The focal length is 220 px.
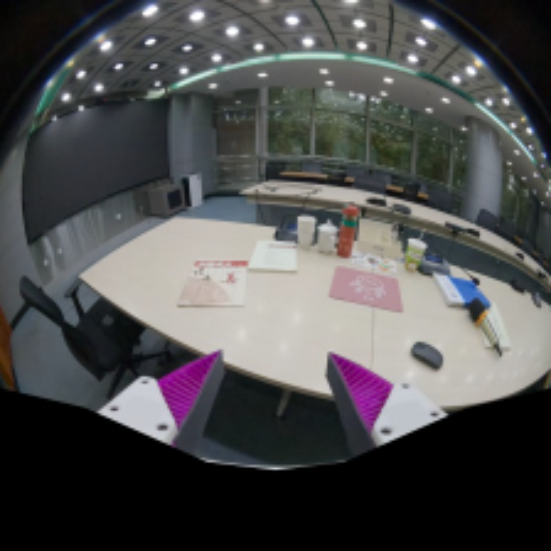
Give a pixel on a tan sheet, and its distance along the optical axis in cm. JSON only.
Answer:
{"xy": [210, 293], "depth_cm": 67.9}

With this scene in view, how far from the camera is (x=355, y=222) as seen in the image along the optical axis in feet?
2.717

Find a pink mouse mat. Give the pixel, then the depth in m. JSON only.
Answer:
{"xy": [367, 289], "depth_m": 0.712}

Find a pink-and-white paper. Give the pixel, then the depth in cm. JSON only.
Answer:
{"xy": [220, 266], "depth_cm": 82.1}

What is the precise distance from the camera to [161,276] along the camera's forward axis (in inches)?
30.20

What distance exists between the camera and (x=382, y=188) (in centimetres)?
252.3

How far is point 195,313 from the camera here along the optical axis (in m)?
0.605

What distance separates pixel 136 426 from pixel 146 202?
15.864 ft

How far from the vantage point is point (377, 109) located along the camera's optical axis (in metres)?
3.543

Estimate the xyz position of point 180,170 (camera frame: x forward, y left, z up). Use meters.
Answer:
(4.179, 2.182, 2.384)

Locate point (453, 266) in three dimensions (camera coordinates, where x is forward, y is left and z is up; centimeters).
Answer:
(87.7, -98.4, 4.4)

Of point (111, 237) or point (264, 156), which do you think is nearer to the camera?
point (111, 237)

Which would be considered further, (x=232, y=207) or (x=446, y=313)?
(x=232, y=207)

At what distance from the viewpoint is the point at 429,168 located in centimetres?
389.9

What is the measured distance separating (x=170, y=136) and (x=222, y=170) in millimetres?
1878

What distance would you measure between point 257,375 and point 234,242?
28.31 inches

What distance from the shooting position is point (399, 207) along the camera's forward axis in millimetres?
1734

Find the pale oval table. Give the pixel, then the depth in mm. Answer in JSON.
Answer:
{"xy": [271, 333], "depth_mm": 548}

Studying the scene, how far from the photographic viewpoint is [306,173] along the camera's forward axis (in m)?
3.803

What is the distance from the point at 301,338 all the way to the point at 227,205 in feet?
14.108

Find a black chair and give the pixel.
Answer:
[75, 333]

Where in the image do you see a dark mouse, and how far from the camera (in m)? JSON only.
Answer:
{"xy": [426, 355], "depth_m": 0.427}

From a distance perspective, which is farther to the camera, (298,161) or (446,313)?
(298,161)
